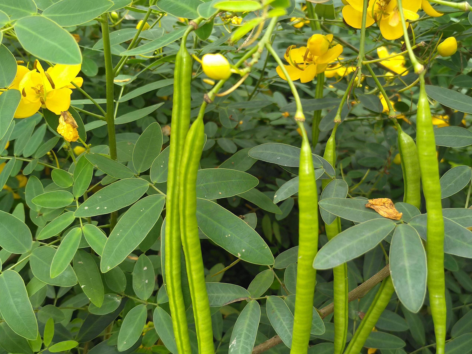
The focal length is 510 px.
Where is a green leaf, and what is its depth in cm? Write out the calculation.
Position in the image: (408, 267)
Opposite edges: (403, 224), (414, 312)
Apparent span = √((414 − 403)² + (312 − 224)²) = 89 px
True span ≈ 4.7 cm
Distance = focal length × true span ÷ apparent span = 510 × 4.7 ÷ 89 = 26.9 cm
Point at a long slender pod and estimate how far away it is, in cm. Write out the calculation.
Position in the image: (409, 169)
Opposite edges: (400, 126), (416, 207)
Apparent span = √((416 − 400)² + (207 − 126)²) = 83 px
True span ≈ 5.4 cm
Distance = focal length × true span ÷ apparent span = 510 × 5.4 ÷ 83 = 33.2 cm
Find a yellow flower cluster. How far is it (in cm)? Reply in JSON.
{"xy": [45, 88], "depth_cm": 38.1}
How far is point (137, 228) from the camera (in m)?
0.332
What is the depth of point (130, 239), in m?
0.327
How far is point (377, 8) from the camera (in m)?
0.373
